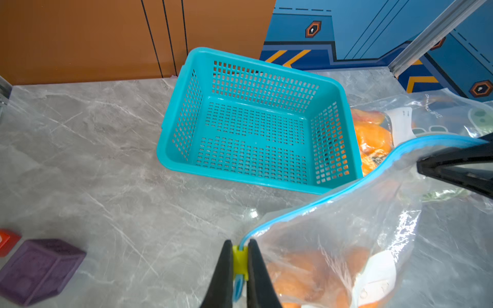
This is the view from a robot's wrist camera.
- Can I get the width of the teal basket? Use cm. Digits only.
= 35.5
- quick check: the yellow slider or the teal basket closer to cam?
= yellow slider
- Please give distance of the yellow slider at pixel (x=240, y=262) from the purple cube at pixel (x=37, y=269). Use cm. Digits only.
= 31.2
